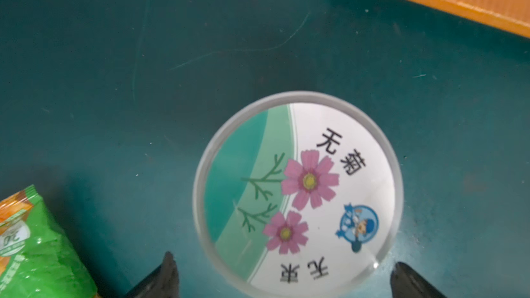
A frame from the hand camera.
[request] I want to know the distance between the gripper fingertips and the pink-flower lid. Reply in plain English.
[reply] The gap from the gripper tips to the pink-flower lid is around 3.7 centimetres.
